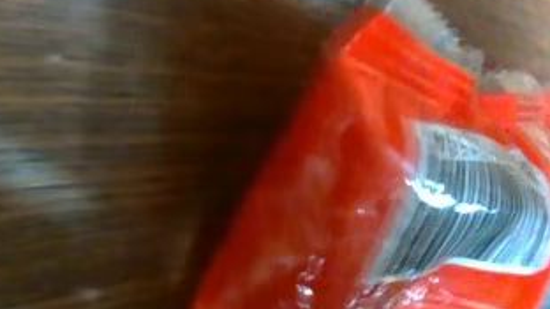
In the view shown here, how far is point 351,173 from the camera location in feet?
0.260

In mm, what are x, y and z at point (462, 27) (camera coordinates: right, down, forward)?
(33, -22, 105)

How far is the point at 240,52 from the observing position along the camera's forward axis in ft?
0.240

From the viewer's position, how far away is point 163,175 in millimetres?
76

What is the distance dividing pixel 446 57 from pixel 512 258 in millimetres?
36

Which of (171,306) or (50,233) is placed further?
(171,306)

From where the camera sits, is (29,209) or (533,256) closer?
(29,209)

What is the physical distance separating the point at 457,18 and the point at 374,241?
46 millimetres

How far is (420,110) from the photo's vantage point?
0.279ft

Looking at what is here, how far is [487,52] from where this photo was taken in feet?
0.381

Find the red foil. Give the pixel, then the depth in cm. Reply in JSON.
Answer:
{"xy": [383, 244], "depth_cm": 7.9}

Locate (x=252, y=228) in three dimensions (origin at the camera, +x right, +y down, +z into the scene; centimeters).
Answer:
(-0.3, 1.1, 8.6)

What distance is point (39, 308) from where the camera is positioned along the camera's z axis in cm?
7.3

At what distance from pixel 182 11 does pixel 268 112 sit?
0.023 meters

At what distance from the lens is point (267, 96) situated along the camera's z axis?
0.265 feet

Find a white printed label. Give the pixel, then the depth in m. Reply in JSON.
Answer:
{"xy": [480, 196], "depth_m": 0.084}

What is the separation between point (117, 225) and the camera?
7.5cm
